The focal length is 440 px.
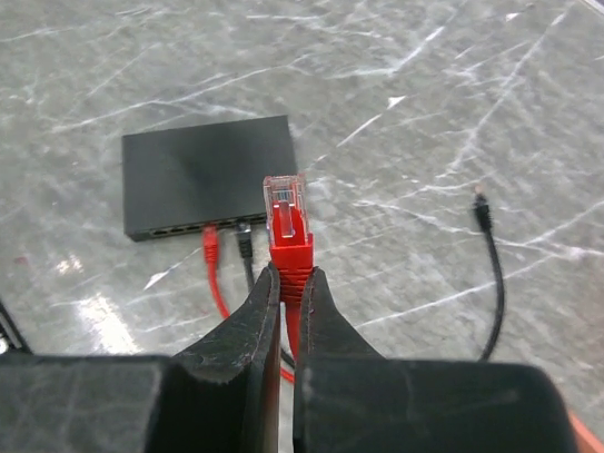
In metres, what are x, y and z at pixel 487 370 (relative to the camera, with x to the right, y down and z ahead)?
(0.014, 0.011, 0.033)

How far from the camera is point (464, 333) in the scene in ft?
1.25

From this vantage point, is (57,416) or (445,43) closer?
(57,416)

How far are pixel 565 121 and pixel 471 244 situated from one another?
0.613 feet

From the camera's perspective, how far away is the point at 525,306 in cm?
39.2

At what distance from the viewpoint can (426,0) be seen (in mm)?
519

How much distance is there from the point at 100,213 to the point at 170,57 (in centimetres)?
19.1

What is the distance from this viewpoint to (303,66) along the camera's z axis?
0.48 meters

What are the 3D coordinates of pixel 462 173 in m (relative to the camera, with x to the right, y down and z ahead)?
(0.162, -0.054, 0.438)

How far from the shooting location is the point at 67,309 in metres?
0.38

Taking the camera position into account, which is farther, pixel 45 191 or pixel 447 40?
pixel 447 40

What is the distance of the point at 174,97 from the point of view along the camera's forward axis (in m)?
0.46

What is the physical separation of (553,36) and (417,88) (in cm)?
18.8

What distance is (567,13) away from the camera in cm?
51.8

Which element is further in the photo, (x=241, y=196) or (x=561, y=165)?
(x=561, y=165)

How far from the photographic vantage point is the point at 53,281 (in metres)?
0.39

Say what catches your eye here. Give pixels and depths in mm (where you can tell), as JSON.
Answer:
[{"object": "flat black box", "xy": [207, 174], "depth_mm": 404}, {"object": "black cable", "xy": [244, 238]}, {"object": "red cable", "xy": [210, 252]}, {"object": "red plug", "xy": [285, 222], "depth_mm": 138}]

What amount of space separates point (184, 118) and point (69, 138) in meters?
0.12
